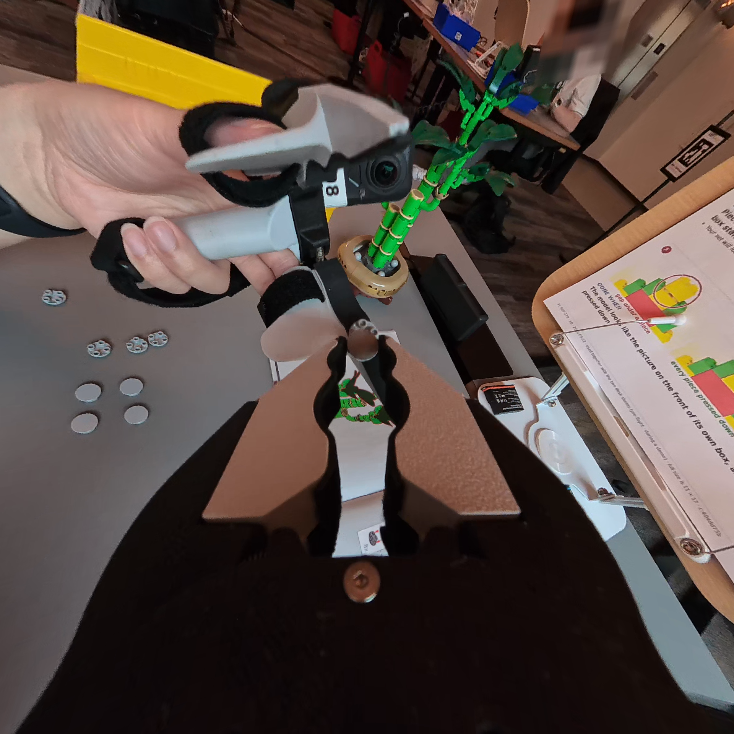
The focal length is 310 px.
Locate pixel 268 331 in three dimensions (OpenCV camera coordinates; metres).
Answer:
(-0.054, -0.020, 0.171)

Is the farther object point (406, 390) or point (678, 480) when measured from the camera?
point (678, 480)

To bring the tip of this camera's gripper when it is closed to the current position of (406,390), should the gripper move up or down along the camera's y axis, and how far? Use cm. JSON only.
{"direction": "down", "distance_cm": 2.1}

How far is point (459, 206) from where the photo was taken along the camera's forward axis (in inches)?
99.51

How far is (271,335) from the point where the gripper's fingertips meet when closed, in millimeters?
54

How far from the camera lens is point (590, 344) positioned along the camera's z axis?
0.302 m

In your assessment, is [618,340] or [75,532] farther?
[618,340]

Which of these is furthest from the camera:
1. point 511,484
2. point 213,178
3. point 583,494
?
point 583,494

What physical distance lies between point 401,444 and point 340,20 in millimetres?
4952

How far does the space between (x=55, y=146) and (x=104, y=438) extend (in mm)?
199

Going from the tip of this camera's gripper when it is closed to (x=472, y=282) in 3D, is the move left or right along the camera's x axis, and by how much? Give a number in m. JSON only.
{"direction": "right", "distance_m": 0.203}

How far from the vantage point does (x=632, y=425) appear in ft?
0.898

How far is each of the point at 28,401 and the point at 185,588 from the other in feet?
0.958

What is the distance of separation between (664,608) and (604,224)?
5.017 metres

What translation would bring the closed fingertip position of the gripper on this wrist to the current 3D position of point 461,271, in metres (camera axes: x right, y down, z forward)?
(0.184, -0.171, 0.442)

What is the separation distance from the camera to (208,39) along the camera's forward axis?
3.892 ft

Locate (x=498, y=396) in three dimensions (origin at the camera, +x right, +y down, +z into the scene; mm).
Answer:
(181, 40, 424)

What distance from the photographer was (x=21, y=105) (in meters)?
0.129

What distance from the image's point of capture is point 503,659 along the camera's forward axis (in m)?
0.042

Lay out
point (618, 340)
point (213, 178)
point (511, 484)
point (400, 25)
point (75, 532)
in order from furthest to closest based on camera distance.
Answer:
1. point (400, 25)
2. point (618, 340)
3. point (75, 532)
4. point (213, 178)
5. point (511, 484)

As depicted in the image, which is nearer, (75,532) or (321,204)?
(321,204)

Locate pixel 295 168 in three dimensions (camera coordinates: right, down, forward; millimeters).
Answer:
(-30, -82, 127)

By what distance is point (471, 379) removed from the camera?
447mm

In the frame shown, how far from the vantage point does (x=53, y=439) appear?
0.753ft

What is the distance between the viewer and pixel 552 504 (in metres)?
0.066

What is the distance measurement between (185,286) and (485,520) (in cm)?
17.4

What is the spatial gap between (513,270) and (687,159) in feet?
4.396
